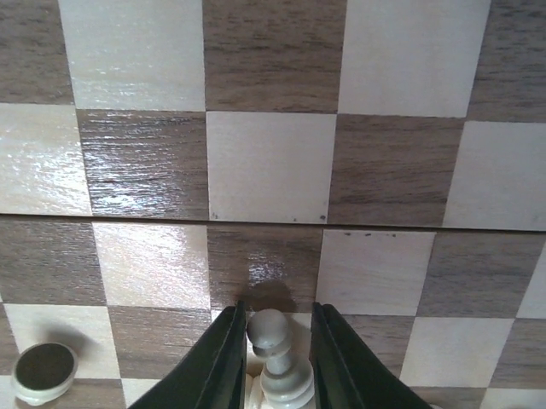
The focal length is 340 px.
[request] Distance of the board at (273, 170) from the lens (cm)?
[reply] about 8.3 centimeters
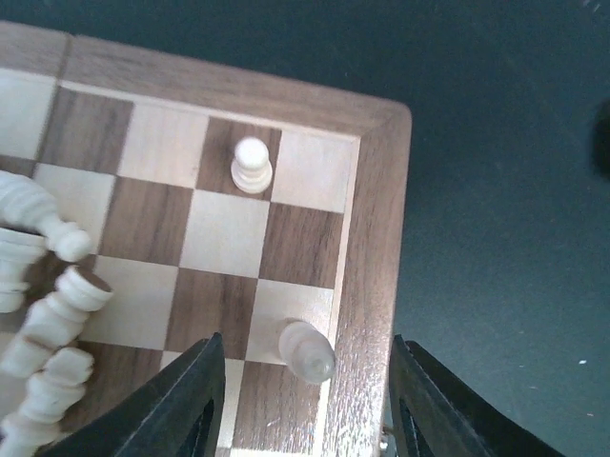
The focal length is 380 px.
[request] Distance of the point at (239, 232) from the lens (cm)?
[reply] about 14.5 centimeters
